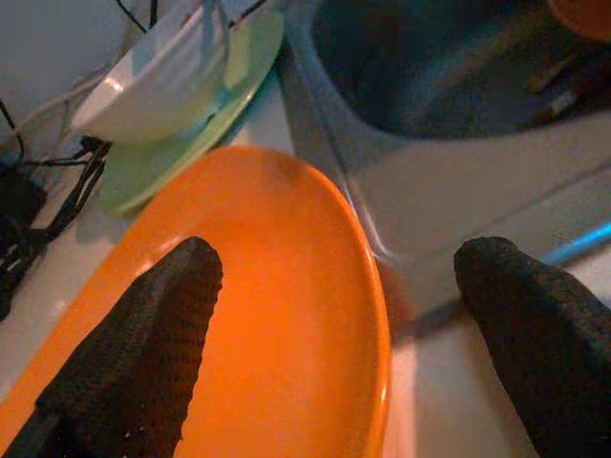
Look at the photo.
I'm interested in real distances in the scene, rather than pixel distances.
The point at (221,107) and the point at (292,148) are 12.6 centimetres apart.
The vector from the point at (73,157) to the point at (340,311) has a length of 55.6 centimetres.
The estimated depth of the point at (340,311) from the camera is 12.6 centimetres.
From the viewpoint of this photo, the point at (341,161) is 18.5 centimetres away.
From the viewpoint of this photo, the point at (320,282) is 14.0 centimetres away.
